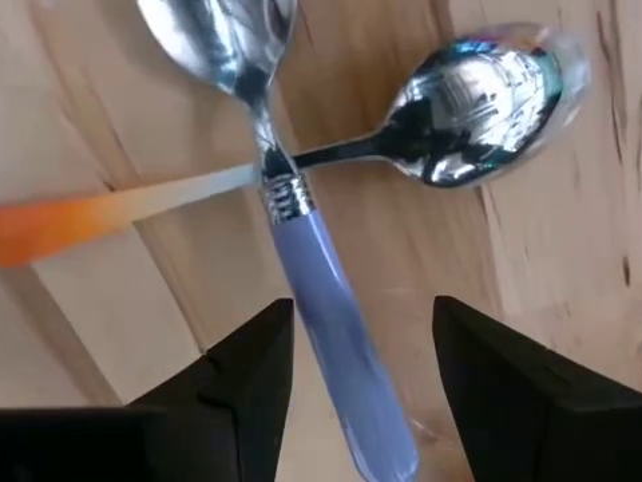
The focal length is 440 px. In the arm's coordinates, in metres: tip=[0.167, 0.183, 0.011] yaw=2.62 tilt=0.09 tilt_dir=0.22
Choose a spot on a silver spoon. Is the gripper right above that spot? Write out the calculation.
Silver spoon: at (224, 38)
Where the gripper would land: (365, 270)
Gap right in the image ≈ -0.036 m
Gap up in the image ≈ 0.064 m
Image right, in the arm's axes = (cos(yaw), sin(yaw)) = (cos(2.62), sin(2.62)) = (-0.867, 0.498)
Image up, in the arm's axes = (-sin(yaw), cos(yaw)) = (-0.498, -0.867)
Move = gap right · image right + gap up · image up = -0.036 · (-0.867, 0.498) + 0.064 · (-0.498, -0.867) = (-0.001, -0.073) m
Target = tip + move = (0.167, 0.183) + (-0.001, -0.073) = (0.166, 0.110) m
Distance to move = √((-0.001)² + (-0.073)²) = 0.073 m
Lined up (within 0.02 m)? 0.073 ≥ 0.02, so no
